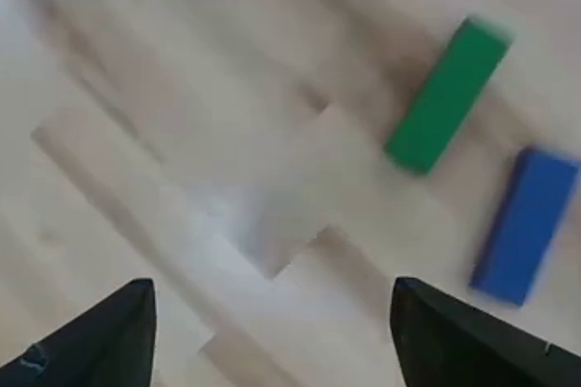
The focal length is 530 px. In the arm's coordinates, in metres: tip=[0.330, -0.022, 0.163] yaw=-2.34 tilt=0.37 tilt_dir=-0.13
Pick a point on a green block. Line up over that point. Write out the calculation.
Green block: pixel (478, 44)
Going straight down, the gripper lands at: (331, 229)
Gap right in the picture ≈ 0.068 m
Gap up in the picture ≈ 0.089 m
Picture right, in the arm's axes = (cos(yaw), sin(yaw)) = (cos(-2.34), sin(-2.34)) = (-0.696, -0.718)
Picture up, in the arm's axes = (-sin(yaw), cos(yaw)) = (0.718, -0.696)
Move = gap right * picture right + gap up * picture up = 0.068 * (-0.696, -0.718) + 0.089 * (0.718, -0.696) = (0.017, -0.111) m
Target = tip + move = (0.330, -0.022) + (0.017, -0.111) = (0.347, -0.133) m
Length of the move = sqrt(0.017^2 + (-0.111)^2) = 0.112 m
Already lined up (within 0.02 m)? 0.112 >= 0.02, so no
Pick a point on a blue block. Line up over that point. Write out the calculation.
Blue block: pixel (544, 178)
Going straight down, the gripper lands at: (331, 229)
Gap right in the picture ≈ 0.098 m
Gap up in the picture ≈ 0.027 m
Picture right, in the arm's axes = (cos(yaw), sin(yaw)) = (cos(-2.34), sin(-2.34)) = (-0.696, -0.718)
Picture up, in the arm's axes = (-sin(yaw), cos(yaw)) = (0.718, -0.696)
Move = gap right * picture right + gap up * picture up = 0.098 * (-0.696, -0.718) + 0.027 * (0.718, -0.696) = (-0.049, -0.089) m
Target = tip + move = (0.330, -0.022) + (-0.049, -0.089) = (0.281, -0.111) m
Length of the move = sqrt((-0.049)^2 + (-0.089)^2) = 0.102 m
Already lined up (within 0.02 m)? 0.102 >= 0.02, so no
